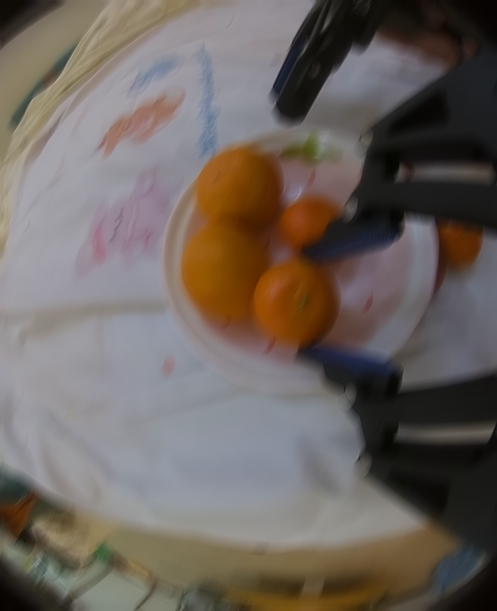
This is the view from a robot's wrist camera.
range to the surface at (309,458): 12.5 centimetres
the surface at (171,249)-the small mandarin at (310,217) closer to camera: The small mandarin at (310,217)
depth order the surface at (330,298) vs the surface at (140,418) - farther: The surface at (140,418)
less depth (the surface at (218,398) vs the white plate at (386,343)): The white plate at (386,343)
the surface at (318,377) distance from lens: 12.9 centimetres
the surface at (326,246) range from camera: 9.2 centimetres
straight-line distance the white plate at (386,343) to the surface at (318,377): 4.5 centimetres
